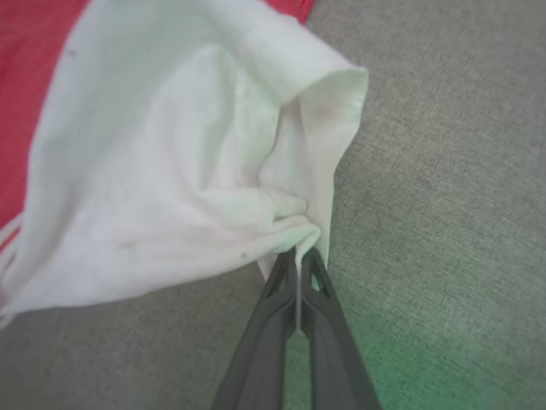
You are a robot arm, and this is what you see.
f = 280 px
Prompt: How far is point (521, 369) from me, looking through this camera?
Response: About 8.9 centimeters.

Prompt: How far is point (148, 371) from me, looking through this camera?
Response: About 10.1 centimeters.

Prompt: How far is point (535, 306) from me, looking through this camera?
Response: About 9.4 centimeters.

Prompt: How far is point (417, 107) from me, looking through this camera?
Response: About 11.5 centimeters.

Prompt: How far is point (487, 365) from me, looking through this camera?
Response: About 9.0 centimeters.

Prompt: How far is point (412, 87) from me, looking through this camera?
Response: About 11.8 centimeters.

